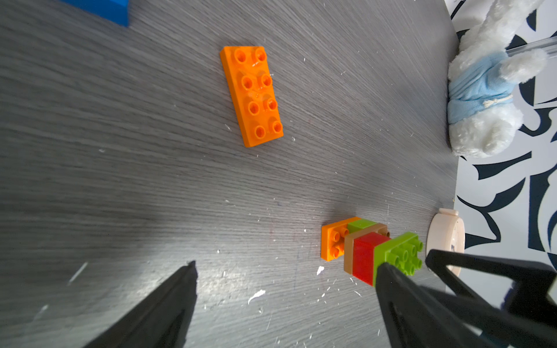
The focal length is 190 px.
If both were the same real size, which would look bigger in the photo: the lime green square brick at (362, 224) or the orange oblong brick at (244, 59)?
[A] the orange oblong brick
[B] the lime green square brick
A
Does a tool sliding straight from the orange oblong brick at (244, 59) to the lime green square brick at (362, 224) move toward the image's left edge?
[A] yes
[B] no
B
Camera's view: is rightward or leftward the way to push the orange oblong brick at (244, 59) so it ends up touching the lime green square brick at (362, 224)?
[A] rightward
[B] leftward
A
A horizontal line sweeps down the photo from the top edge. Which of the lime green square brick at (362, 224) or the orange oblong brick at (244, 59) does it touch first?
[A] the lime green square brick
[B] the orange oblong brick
B
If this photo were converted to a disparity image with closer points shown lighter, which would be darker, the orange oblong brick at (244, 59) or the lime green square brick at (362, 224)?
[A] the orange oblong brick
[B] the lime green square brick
B
